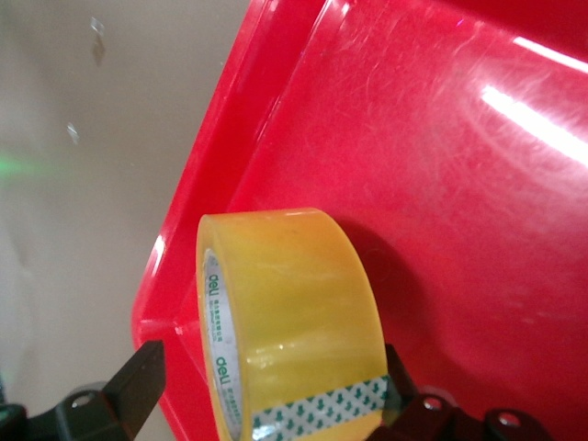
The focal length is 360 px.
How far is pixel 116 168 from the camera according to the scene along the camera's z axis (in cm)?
36.4

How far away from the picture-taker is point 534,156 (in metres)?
0.14

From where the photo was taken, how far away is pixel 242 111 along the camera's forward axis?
8.38 inches

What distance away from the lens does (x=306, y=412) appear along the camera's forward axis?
0.12 metres

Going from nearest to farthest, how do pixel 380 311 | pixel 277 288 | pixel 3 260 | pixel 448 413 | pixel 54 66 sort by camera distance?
pixel 448 413 < pixel 277 288 < pixel 380 311 < pixel 54 66 < pixel 3 260

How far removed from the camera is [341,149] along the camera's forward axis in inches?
7.49

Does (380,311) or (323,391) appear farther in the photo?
(380,311)

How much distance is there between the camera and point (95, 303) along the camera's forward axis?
41.4cm

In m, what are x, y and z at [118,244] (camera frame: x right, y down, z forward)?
(-0.184, 0.024, 0.368)

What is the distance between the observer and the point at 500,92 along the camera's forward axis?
0.464 ft

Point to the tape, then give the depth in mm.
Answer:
(294, 293), 123 mm

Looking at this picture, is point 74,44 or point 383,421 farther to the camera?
point 74,44

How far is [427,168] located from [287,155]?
8.6 centimetres

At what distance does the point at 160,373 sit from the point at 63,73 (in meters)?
0.46

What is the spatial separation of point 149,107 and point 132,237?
12.5 centimetres

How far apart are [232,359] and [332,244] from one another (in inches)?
3.46

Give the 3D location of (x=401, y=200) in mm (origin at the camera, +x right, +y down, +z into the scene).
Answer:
(50, -10, 170)

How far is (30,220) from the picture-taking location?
56.0 cm
